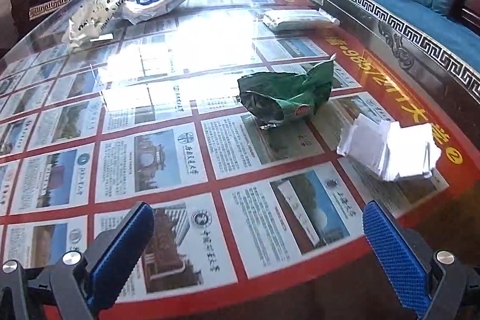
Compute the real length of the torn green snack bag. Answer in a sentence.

At full length, the torn green snack bag measures close to 8.8 centimeters.

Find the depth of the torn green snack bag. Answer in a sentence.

Looking through the camera, the torn green snack bag is about 24.7 centimeters away.

